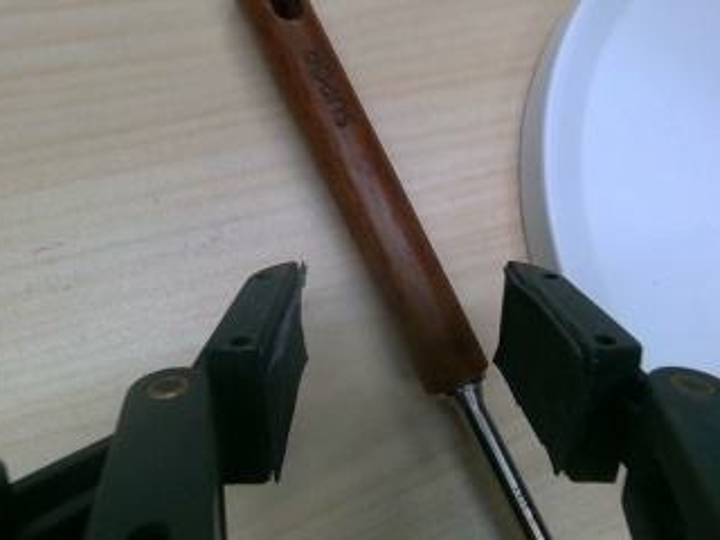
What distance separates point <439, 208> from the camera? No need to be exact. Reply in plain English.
Point <439, 208> is at a depth of 14 cm.
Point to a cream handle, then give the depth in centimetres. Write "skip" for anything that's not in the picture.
skip
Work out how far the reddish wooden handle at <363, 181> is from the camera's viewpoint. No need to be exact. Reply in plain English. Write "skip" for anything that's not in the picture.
By my estimate, the reddish wooden handle at <363, 181> is 12 cm from the camera.
